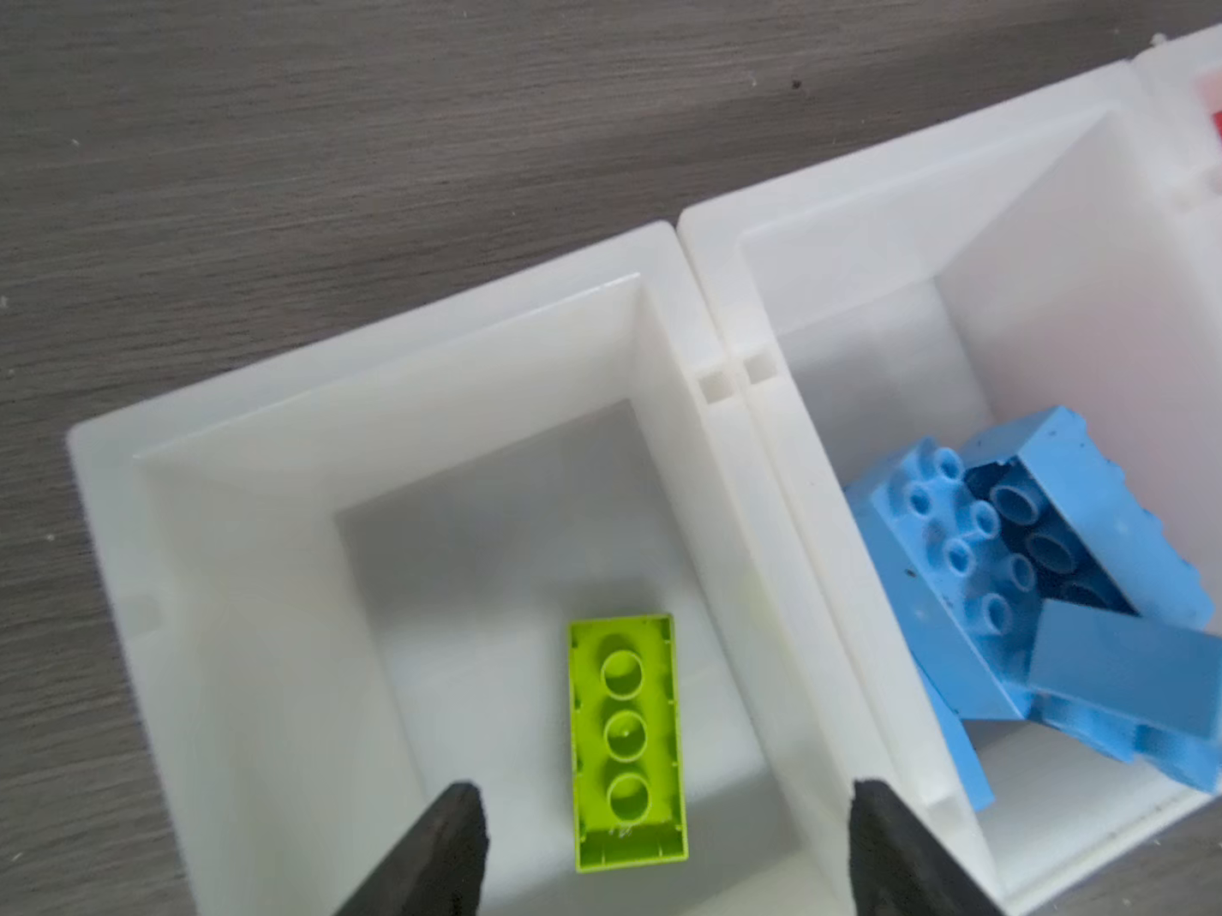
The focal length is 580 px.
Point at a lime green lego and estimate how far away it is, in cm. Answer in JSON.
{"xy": [619, 655], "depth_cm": 16.8}
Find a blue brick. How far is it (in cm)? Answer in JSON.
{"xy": [1105, 559], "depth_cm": 14.4}
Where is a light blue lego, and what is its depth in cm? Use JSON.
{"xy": [1134, 683], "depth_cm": 11.9}
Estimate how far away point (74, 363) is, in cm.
18.2
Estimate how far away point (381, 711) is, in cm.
16.5
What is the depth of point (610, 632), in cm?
17.2
